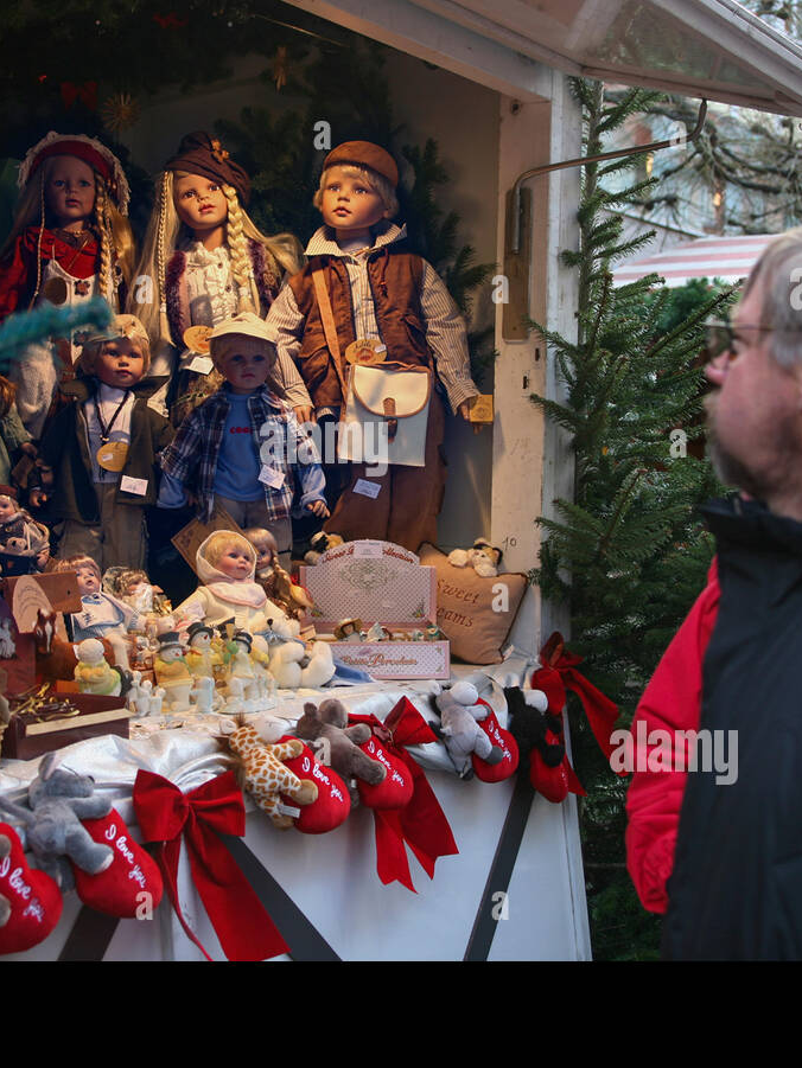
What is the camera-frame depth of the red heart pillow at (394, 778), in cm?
349.4
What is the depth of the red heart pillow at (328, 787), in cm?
321.9
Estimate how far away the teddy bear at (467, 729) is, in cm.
392.8
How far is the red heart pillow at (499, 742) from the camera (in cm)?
401.6
